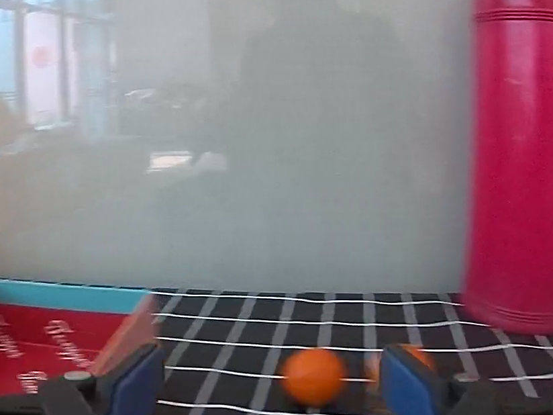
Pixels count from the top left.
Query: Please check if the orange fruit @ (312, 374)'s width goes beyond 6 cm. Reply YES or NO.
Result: NO.
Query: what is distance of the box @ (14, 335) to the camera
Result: 39.6 cm.
